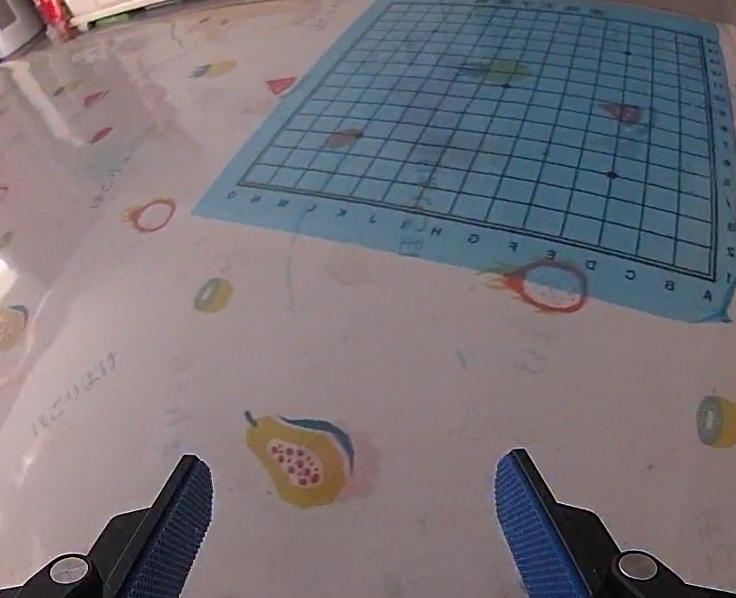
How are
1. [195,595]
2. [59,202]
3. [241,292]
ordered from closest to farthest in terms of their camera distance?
[195,595], [241,292], [59,202]

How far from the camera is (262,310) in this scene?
0.975 feet

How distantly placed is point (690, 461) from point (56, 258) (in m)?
0.448

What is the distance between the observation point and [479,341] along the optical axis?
25.6cm

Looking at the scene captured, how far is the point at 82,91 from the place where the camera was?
1.885 ft

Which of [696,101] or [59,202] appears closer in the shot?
[696,101]

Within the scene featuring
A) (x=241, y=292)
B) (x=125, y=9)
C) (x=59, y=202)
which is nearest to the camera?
(x=241, y=292)

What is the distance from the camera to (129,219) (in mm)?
380

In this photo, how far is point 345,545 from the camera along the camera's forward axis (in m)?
0.213

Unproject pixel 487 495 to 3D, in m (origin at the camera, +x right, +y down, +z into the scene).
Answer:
(0.052, 0.083, 0.213)

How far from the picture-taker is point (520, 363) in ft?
0.801

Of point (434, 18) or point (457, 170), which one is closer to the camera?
point (457, 170)

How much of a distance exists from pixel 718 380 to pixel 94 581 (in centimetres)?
25.7

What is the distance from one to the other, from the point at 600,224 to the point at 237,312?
213 millimetres

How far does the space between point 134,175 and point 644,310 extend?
39.4 centimetres

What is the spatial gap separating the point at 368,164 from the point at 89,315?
0.712 feet

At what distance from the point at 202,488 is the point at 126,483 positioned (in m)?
0.183

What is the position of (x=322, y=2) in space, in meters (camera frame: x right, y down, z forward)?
(-0.049, -0.336, 0.536)

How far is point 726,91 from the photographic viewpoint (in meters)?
0.324

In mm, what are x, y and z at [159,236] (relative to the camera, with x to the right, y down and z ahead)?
(-148, -46, 359)

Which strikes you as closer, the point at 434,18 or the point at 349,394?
the point at 349,394

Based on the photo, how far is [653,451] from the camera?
0.670ft

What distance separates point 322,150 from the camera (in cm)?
36.8
